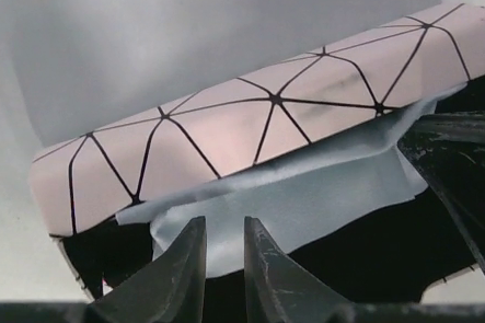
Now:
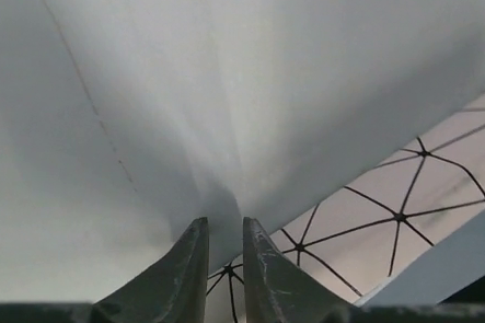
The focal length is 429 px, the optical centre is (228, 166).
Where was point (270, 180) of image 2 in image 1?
[147, 83]
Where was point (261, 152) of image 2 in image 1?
[132, 50]
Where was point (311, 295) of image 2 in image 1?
on the gripper
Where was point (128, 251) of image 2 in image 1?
out of view
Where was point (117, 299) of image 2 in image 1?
on the gripper
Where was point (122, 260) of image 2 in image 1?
out of view
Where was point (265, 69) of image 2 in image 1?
out of view
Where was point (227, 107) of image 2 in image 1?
out of view
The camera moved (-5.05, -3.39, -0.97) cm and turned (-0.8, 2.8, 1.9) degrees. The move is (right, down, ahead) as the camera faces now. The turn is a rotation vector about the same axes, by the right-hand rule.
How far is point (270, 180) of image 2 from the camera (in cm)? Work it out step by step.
In image 1: (147, 83)
Lens distortion: small
With the camera's turn undone = (147, 83) rotated by (0.8, -2.8, -1.9) degrees = (122, 79)
Parallax in x = 122 − 270 = -148 px
Pixels from centre = 122 − 228 = -106 px
Depth = (focal length × move right − pixels from centre × move ahead) / parallax = (429 × (-5.05) − (-106) × (-0.97)) / (-148) = (-2166.45 − 102.82) / (-148) = -2269.27 / (-148) = 15.3 cm
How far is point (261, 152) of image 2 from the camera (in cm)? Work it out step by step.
In image 1: (132, 50)
Lens distortion: small
With the camera's turn undone = (132, 50) rotated by (0.8, -2.8, -1.9) degrees = (105, 46)
Parallax in x = 105 − 261 = -156 px
Pixels from centre = 105 − 228 = -123 px
Depth = (focal length × move right − pixels from centre × move ahead) / parallax = (429 × (-5.05) − (-123) × (-0.97)) / (-156) = (-2166.45 − 119.31) / (-156) = -2285.76 / (-156) = 14.7 cm
